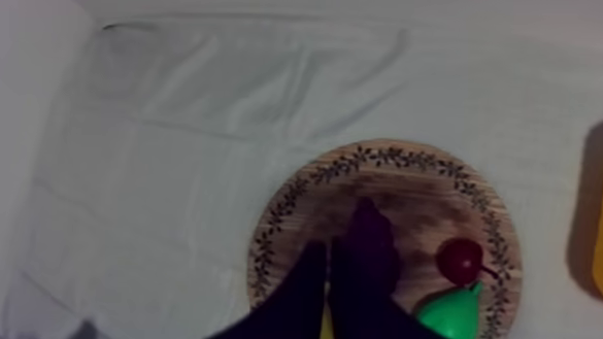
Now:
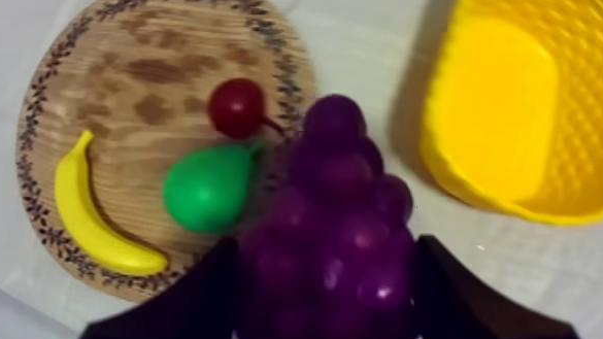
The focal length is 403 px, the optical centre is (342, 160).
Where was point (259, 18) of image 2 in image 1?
[463, 180]
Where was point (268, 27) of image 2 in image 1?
[472, 188]
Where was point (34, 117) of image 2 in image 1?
[264, 268]
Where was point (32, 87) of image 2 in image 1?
[256, 241]
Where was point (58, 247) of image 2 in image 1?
out of view
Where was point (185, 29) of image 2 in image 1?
[400, 191]
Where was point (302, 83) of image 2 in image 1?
[505, 234]
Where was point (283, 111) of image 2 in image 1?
[495, 258]
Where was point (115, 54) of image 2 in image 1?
[337, 213]
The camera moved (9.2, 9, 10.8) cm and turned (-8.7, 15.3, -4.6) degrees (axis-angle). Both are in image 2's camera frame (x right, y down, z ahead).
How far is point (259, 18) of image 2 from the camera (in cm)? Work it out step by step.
In image 1: (463, 180)
Lens distortion: too large to triangulate
Depth by eye: about 34.1 cm
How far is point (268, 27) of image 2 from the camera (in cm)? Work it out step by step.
In image 1: (472, 188)
Lens distortion: too large to triangulate
Depth by eye: about 34.0 cm
